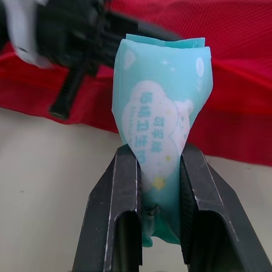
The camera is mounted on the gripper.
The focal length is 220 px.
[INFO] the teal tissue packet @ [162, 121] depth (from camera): 7.2 centimetres
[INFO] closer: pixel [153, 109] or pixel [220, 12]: pixel [153, 109]
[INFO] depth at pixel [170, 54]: 8.1 centimetres
